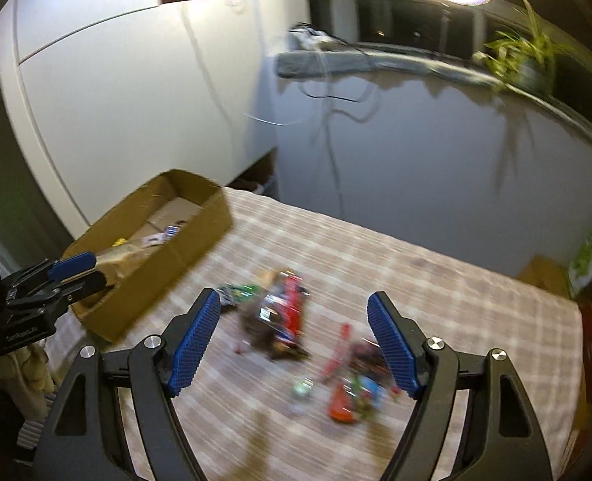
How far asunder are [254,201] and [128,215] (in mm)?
224

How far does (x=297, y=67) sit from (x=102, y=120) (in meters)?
0.51

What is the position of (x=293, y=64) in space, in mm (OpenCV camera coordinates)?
(-5, -488, 550)

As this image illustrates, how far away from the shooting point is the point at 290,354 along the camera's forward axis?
0.21 metres

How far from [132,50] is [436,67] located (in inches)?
25.31

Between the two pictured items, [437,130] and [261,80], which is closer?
[437,130]

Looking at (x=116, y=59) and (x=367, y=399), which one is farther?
(x=116, y=59)

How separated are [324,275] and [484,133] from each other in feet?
1.75

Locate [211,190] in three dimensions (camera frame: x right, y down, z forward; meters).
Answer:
(-0.122, -0.072, 0.333)

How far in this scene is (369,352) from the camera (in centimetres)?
17.7

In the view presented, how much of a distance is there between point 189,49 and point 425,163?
2.137 feet

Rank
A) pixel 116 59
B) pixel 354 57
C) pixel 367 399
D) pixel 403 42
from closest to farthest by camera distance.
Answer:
1. pixel 367 399
2. pixel 116 59
3. pixel 354 57
4. pixel 403 42

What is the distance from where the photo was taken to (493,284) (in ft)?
0.74

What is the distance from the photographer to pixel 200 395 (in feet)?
0.61

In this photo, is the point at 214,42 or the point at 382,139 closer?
the point at 214,42

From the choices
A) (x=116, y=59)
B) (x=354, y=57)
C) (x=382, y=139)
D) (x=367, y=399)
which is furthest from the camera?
(x=382, y=139)

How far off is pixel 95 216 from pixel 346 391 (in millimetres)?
497

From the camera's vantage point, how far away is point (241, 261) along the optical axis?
30.0cm

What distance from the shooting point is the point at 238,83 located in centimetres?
54.6

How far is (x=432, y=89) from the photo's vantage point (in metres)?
0.42

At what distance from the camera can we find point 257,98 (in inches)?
24.79

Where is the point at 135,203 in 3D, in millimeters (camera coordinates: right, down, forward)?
(-275, -61, 347)

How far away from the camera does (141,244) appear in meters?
0.27
